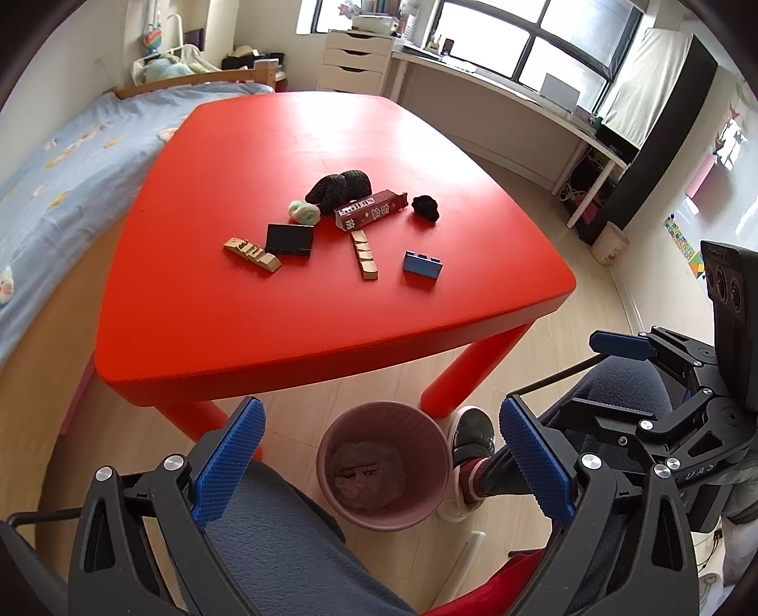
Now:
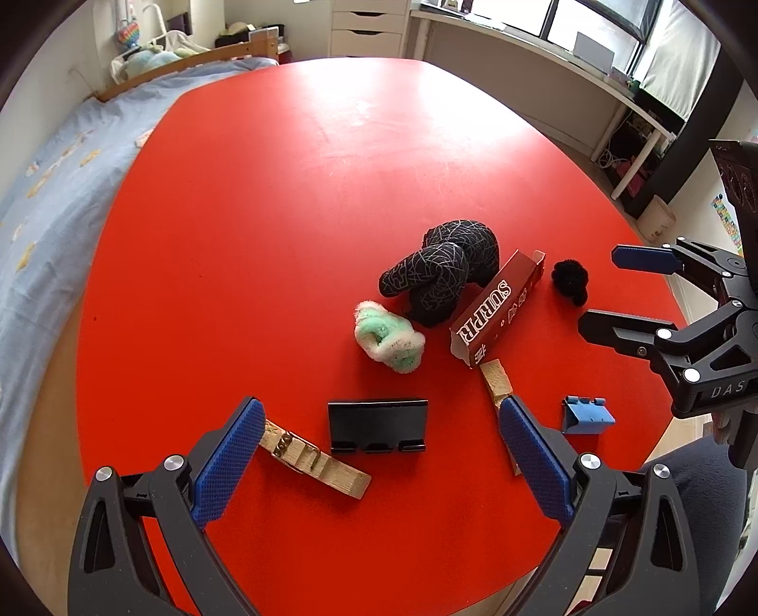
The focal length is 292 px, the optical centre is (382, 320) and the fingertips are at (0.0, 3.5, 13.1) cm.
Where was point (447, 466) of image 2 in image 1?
[323, 267]
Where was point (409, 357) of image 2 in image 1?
[310, 215]
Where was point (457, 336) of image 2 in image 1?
[337, 214]
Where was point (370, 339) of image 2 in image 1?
[293, 209]
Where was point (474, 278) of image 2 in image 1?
[354, 196]
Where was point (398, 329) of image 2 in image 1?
[307, 204]
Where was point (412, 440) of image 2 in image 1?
[304, 250]
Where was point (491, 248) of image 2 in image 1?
[363, 180]
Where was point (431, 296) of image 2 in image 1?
[325, 195]
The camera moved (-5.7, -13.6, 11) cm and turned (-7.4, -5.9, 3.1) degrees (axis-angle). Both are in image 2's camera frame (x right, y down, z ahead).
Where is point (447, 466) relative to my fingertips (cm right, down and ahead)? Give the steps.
In image 1: (323, 267)
Lens distortion: too large to triangulate
Estimated depth ≈ 11.7 cm
Right of the camera ≈ 2.9 cm
Down from the camera ≈ 6.5 cm
From the fingertips = (right, down, depth) - fingertips = (2.9, 6.5, 11.7) - (0.0, 3.5, 13.1) = (2.9, 3.0, -1.4) cm
Is that point where the fingertips would close? no
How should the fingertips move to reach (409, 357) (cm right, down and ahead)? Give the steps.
In image 1: (310, 215)
Lens distortion: small
With the camera's turn undone = (310, 215) rotated by (7.4, 5.9, -3.1) degrees = (331, 176)
Shift in y = 176 - 357 = -181 px
Pixels from centre = 176 - 320 = -144 px
Depth = (focal length * move down - pixels from centre * move ahead) / shift = (292 * (-13.6) - (-144) * 11) / (-181) = (-3971.2 - (-1584)) / (-181) = -2387.2 / (-181) = 13.2 cm
Right of the camera = (x - centre x) * depth / focal length = (409 - 382) * 13.2 / 292 = 1.2 cm
Down from the camera = (y - centre y) * depth / focal length = (357 - 320) * 13.2 / 292 = 1.7 cm
From the fingertips = (right, down, depth) - fingertips = (1.2, 1.7, 13.2) - (0.0, 3.5, 13.1) = (1.2, -1.8, 0.1) cm
Is that point where the fingertips would close? maybe
